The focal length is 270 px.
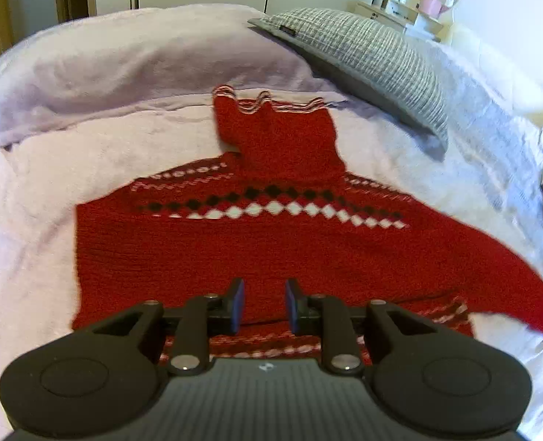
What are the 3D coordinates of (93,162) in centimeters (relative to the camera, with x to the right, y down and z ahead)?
(-22.8, -7.5, 29.4)

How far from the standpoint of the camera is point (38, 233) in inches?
8.92

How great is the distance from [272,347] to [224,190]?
6.62 inches

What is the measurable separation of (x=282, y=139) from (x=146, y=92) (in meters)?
0.23

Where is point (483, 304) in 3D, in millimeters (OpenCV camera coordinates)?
(255, 101, 247)

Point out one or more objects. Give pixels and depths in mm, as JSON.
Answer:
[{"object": "pale pink blanket", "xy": [33, 204], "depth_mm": 243}, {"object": "bunched lilac cover", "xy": [124, 65], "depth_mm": 334}, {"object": "red knitted sweater", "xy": [242, 248], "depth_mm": 255}, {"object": "grey checked pillow", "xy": [374, 65], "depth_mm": 394}]

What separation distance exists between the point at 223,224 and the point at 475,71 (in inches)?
43.04

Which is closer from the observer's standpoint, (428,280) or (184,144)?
(428,280)

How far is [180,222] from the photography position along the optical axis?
10.34 inches

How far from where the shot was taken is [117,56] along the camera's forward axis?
1.079 feet

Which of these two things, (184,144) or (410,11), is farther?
(410,11)

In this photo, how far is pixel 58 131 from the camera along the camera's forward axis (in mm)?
313

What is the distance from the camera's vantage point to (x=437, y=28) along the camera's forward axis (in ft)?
3.37

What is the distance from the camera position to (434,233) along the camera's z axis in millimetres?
316

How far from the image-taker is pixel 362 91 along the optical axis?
439mm

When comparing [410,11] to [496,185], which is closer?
[496,185]

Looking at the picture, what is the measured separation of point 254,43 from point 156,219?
0.34 metres

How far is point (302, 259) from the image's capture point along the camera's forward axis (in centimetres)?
25.7
